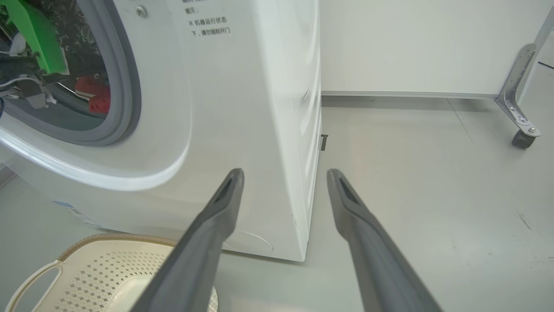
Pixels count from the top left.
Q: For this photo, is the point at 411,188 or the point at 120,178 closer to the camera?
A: The point at 120,178.
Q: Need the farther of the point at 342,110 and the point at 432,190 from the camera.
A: The point at 342,110.
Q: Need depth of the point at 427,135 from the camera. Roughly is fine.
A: Around 63 centimetres.
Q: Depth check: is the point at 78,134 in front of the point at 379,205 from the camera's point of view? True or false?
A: True.
